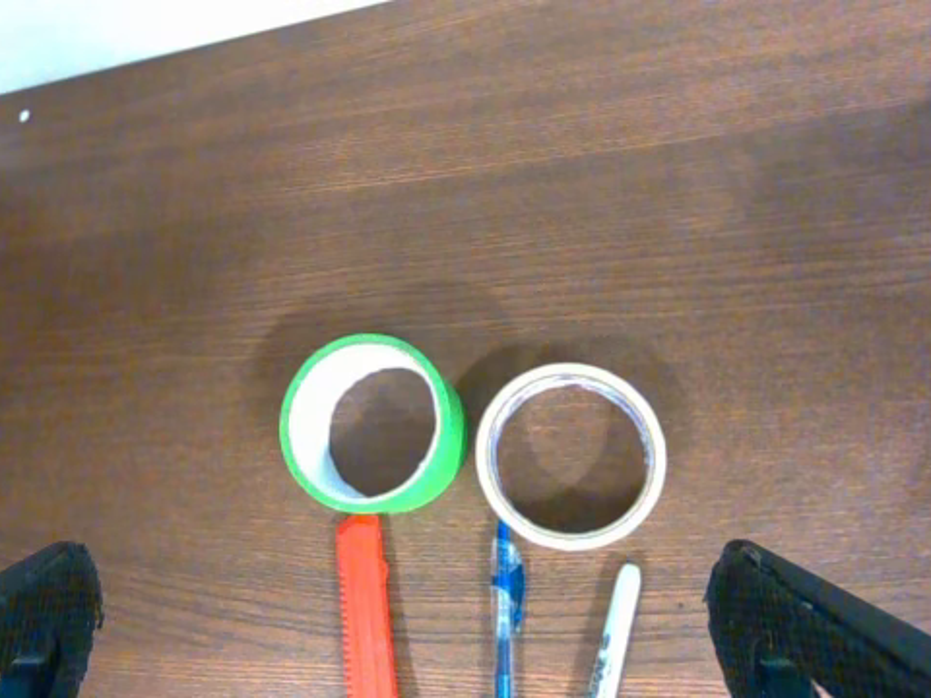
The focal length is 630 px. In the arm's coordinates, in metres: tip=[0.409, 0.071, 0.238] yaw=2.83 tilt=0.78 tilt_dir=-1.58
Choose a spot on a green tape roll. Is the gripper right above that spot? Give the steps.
Green tape roll: at (359, 355)
Going straight down, the gripper lands at: (538, 548)
Gap right in the image ~ -0.091 m
Gap up in the image ~ 0.099 m
Image right, in the arm's axes = (cos(yaw), sin(yaw)) = (cos(2.83), sin(2.83)) = (-0.952, 0.307)
Image up, in the arm's axes = (-sin(yaw), cos(yaw)) = (-0.307, -0.952)
Move = gap right * image right + gap up * image up = -0.091 * (-0.952, 0.307) + 0.099 * (-0.307, -0.952) = (0.056, -0.122) m
Goal = tip + move = (0.409, 0.071) + (0.056, -0.122) = (0.465, -0.051) m
Length of the move = sqrt(0.056**2 + (-0.122)**2) = 0.134 m
Lined up (within 0.02 m)? 0.134 >= 0.02, so no
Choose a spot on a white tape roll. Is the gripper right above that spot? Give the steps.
White tape roll: at (553, 377)
Going straight down, the gripper lands at: (538, 548)
Gap right in the image ~ 0.011 m
Gap up in the image ~ 0.086 m
Image right, in the arm's axes = (cos(yaw), sin(yaw)) = (cos(2.83), sin(2.83)) = (-0.952, 0.307)
Image up, in the arm's axes = (-sin(yaw), cos(yaw)) = (-0.307, -0.952)
Move = gap right * image right + gap up * image up = 0.011 * (-0.952, 0.307) + 0.086 * (-0.307, -0.952) = (-0.037, -0.078) m
Goal = tip + move = (0.409, 0.071) + (-0.037, -0.078) = (0.372, -0.007) m
Length of the move = sqrt((-0.037)**2 + (-0.078)**2) = 0.086 m
Lined up (within 0.02 m)? 0.086 >= 0.02, so no
